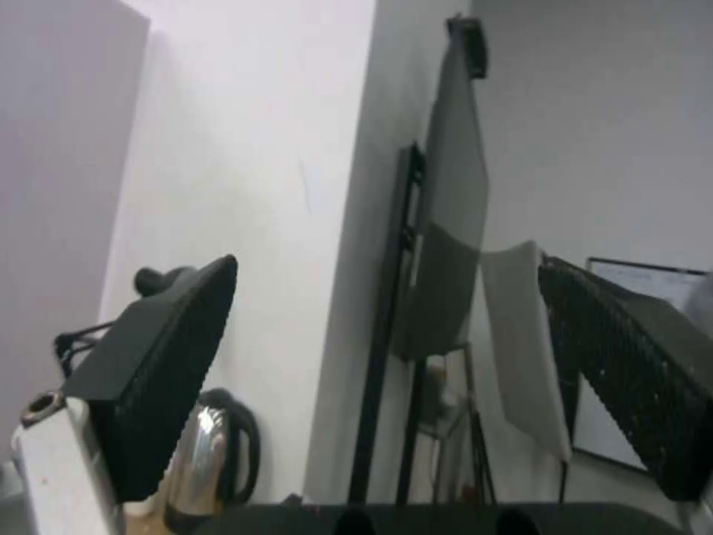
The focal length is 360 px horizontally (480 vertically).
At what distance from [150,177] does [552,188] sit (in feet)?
8.316

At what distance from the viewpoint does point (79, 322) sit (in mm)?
1152

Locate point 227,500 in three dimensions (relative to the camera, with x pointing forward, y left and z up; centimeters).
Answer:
(84.2, 30.7, -41.4)

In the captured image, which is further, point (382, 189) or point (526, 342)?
point (526, 342)

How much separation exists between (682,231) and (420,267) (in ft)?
7.974

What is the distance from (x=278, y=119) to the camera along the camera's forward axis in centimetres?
96.2

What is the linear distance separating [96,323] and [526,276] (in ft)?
5.220

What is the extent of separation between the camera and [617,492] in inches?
94.77

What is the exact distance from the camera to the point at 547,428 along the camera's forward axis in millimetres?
1564

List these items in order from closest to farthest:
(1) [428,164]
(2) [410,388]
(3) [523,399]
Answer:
1. (1) [428,164]
2. (2) [410,388]
3. (3) [523,399]

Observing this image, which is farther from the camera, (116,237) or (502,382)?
(502,382)

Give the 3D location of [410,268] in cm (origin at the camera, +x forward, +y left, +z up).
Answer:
(74.2, -10.7, -0.3)

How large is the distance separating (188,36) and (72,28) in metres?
0.317

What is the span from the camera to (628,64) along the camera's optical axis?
247.2cm

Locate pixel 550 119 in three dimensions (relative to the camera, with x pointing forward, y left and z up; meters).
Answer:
(2.648, -1.423, 0.815)

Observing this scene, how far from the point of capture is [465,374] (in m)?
2.594

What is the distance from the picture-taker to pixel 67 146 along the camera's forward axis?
1.081 metres

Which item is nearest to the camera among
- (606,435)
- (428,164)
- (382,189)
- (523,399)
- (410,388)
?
(428,164)

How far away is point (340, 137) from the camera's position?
880 millimetres

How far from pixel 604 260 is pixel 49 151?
2.679 metres

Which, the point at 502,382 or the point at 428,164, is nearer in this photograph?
the point at 428,164

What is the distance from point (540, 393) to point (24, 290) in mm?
1866

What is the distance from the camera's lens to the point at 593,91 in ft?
8.355
